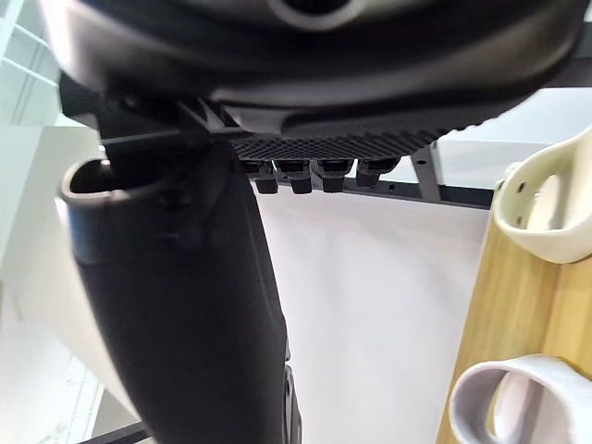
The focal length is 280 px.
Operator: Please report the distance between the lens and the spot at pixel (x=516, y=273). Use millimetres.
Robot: around 304 millimetres
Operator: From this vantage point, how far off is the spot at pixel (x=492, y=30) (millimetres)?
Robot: around 41 millimetres
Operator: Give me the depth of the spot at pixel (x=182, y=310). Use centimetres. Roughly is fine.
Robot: around 5 centimetres
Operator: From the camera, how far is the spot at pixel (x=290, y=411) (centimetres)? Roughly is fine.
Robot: around 9 centimetres
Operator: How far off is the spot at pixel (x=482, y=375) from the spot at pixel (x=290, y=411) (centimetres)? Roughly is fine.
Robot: around 23 centimetres
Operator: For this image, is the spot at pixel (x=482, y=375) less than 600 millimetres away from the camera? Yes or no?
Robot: yes
